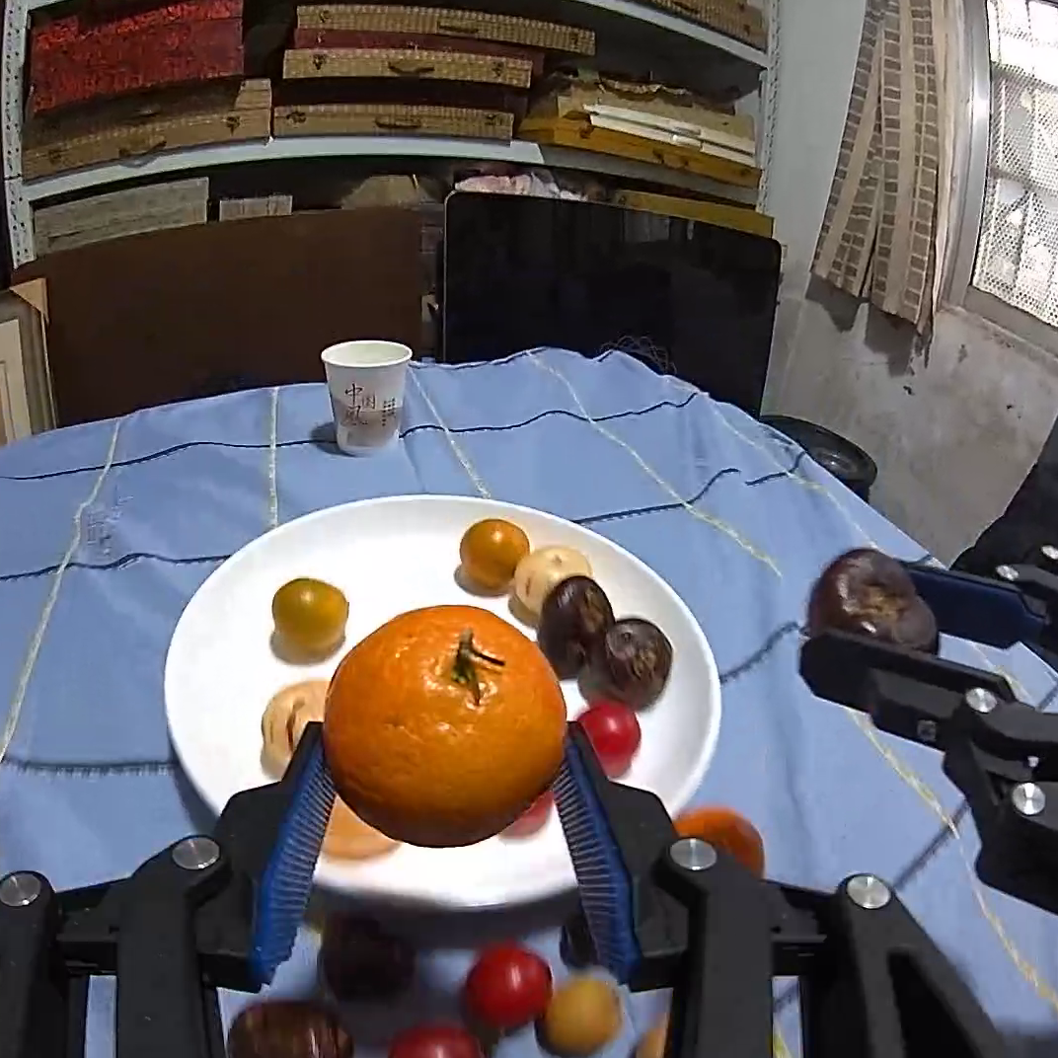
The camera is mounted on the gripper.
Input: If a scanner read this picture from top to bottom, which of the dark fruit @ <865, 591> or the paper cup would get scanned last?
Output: the dark fruit
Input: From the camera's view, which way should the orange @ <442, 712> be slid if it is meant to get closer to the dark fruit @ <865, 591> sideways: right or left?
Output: right
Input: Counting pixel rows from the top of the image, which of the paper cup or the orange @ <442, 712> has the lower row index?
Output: the paper cup
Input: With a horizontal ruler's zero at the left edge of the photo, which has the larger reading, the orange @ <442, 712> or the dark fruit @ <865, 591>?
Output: the dark fruit
